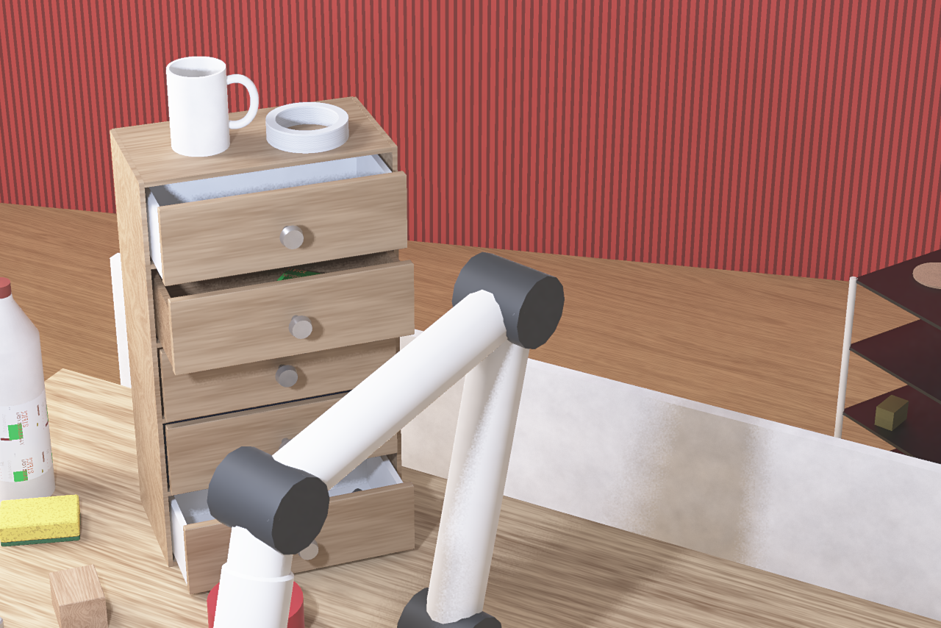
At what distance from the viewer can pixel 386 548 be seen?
267.7cm

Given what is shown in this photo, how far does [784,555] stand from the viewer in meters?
2.827

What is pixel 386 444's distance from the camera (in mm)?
2686

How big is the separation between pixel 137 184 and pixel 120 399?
0.673 metres

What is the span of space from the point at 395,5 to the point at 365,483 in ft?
7.820

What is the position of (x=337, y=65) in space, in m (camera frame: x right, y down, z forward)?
(-0.321, -0.600, 5.110)

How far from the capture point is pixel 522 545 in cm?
271.4

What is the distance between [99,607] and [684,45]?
2.734 m

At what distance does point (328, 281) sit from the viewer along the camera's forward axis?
246.2 cm

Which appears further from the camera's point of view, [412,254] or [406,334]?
[412,254]

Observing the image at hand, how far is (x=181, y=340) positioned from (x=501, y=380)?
407 mm

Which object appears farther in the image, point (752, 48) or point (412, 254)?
point (412, 254)

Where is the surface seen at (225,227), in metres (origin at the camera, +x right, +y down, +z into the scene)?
(-0.280, -0.098, 2.410)

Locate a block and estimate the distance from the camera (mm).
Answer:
[78, 598], 2530 mm

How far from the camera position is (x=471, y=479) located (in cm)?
228.8

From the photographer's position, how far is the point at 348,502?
262.5 centimetres

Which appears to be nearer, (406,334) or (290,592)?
(290,592)

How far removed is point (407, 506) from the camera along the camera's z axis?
265.9cm
